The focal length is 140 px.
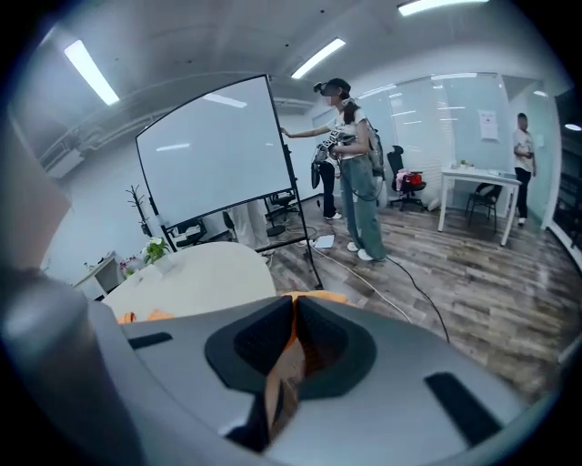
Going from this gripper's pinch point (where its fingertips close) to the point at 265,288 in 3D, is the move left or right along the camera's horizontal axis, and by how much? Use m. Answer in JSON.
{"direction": "left", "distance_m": 0.057}

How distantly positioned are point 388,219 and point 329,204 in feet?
3.309

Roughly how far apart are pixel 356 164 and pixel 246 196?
86.5cm

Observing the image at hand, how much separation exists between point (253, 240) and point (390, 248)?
1.566 m

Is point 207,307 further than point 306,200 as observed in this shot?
No

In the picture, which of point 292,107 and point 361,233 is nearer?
point 361,233

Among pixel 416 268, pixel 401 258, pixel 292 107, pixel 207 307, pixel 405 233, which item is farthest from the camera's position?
pixel 292 107

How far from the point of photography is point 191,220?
0.977 meters

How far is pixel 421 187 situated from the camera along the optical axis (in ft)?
5.748

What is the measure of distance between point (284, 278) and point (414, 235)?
165.1cm

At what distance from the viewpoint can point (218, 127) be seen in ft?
2.458

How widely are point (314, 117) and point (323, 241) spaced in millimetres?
3645

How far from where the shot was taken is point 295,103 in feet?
9.062

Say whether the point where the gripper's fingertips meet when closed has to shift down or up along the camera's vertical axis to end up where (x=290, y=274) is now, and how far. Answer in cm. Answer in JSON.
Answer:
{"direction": "down", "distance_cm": 40.4}

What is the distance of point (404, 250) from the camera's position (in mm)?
1240

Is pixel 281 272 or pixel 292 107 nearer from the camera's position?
pixel 281 272

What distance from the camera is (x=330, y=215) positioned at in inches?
94.74

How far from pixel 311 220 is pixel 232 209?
1582 millimetres

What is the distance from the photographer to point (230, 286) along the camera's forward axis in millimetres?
300

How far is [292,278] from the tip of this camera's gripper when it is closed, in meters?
1.293

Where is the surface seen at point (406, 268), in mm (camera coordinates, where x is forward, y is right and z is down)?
(1038, 1017, 348)

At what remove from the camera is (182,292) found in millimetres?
302

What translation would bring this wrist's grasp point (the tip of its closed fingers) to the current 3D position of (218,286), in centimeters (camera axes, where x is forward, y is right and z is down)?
(20.0, -19.0, 8.9)

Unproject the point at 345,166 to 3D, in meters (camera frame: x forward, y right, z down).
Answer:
(1.014, 0.393, -0.518)

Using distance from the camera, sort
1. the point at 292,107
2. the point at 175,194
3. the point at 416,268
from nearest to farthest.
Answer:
the point at 175,194, the point at 416,268, the point at 292,107

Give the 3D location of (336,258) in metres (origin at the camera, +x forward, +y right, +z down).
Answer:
(1.451, 0.433, 0.304)

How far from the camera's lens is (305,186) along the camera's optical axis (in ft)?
12.722
